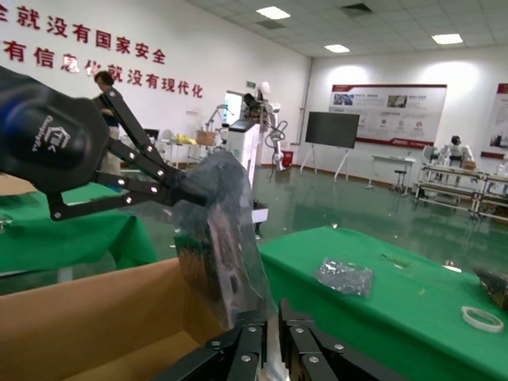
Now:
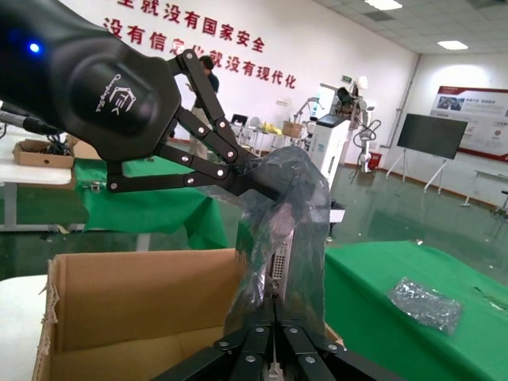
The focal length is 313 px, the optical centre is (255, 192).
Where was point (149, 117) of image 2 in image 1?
[84, 150]
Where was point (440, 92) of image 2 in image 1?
[333, 90]
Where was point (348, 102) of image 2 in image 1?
[255, 107]
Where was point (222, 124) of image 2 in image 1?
[149, 148]
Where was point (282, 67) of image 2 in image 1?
[186, 77]
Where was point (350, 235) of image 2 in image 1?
[276, 231]
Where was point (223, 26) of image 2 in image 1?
[118, 39]
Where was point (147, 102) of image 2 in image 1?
[79, 137]
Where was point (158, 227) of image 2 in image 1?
[80, 258]
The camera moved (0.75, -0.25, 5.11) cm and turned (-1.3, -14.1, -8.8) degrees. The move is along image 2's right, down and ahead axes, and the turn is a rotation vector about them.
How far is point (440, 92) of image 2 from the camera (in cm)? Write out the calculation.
Match in image 1: (333, 90)
Lens distortion: small
Corrected for the turn = (333, 90) rotated by (1.3, 14.1, 8.8) degrees = (441, 92)
Disparity in x = 441 - 440 = 1 px, too small to triangulate
Estimated depth ~ 697.1 cm
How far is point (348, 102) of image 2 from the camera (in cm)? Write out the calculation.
Match in image 1: (255, 107)
Lens distortion: small
Corrected for the turn = (255, 107) rotated by (1.3, 14.1, 8.8) degrees = (348, 103)
Disparity in y = 103 - 102 = 1 px, too small to triangulate
Estimated depth ~ 306.5 cm
